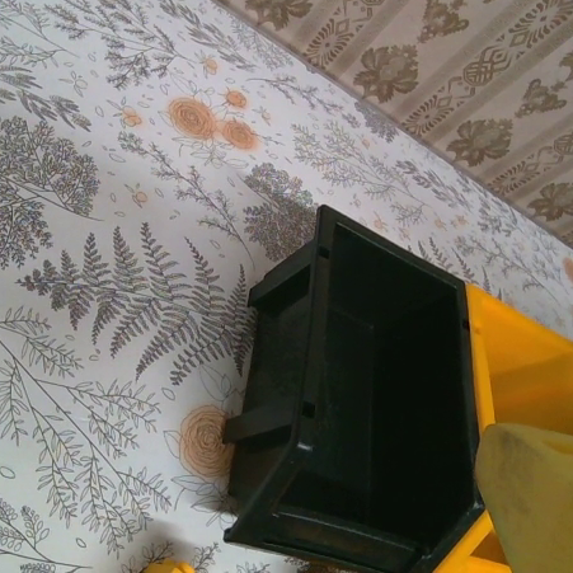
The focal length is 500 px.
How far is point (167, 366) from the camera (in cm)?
28.7
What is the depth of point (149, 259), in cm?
31.2
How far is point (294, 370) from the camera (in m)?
0.244
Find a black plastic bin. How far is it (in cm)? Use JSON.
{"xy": [353, 433], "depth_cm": 32.6}
